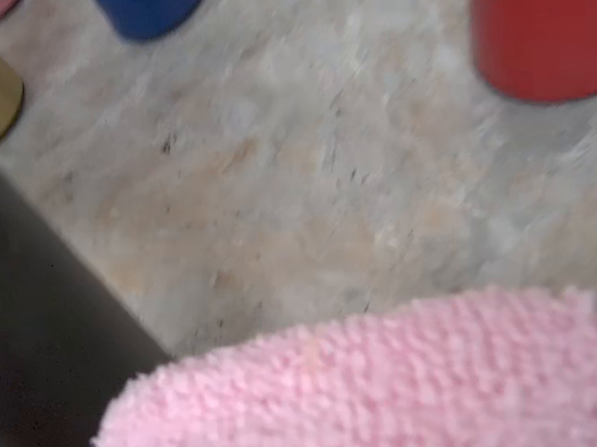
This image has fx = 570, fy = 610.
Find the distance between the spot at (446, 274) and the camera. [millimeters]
215 millimeters

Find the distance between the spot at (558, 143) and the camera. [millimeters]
228 millimeters

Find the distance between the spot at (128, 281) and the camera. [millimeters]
259 millimeters

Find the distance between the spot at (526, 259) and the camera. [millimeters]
210 millimeters

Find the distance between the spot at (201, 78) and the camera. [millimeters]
311 millimeters

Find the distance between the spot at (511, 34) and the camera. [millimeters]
221 millimeters

